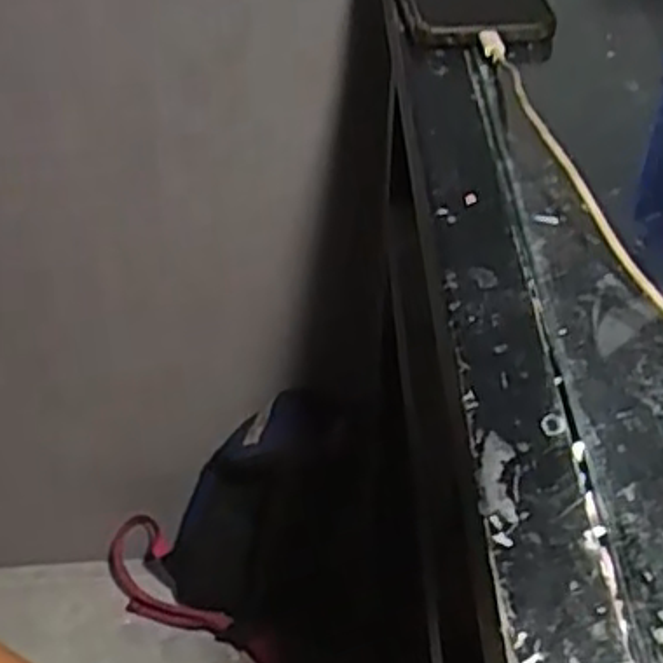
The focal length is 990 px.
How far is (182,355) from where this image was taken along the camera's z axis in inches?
40.20

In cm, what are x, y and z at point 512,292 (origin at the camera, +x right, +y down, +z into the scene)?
(6.8, -1.5, 37.3)

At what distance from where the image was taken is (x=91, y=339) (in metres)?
0.999

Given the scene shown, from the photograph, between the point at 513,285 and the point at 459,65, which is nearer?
the point at 513,285

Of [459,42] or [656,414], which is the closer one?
[656,414]

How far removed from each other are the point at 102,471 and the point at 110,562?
0.329 feet

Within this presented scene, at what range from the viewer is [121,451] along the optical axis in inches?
43.24

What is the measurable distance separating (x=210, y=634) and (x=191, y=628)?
0.021m

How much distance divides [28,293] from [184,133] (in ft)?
0.876

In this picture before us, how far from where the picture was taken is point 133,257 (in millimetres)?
916

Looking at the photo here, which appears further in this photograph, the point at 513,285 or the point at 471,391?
the point at 513,285

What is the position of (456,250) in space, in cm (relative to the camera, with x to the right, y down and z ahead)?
(5.0, -3.3, 39.5)

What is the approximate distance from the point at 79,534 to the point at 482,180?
85.7 cm

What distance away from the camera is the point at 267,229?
89.7 centimetres

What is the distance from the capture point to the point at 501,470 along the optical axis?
0.310 meters

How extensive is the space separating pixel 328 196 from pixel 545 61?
1.172 ft

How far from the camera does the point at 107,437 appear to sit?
1.087m

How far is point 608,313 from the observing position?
1.186 feet

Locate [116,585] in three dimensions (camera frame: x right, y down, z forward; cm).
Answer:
(-23.7, 27.9, 110.1)

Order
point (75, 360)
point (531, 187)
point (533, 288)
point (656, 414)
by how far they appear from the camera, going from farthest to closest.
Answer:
point (75, 360), point (531, 187), point (533, 288), point (656, 414)

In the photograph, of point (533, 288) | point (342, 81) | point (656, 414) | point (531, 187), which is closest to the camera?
point (656, 414)

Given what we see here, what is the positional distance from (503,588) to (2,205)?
0.686 m

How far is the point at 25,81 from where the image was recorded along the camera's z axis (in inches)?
28.26
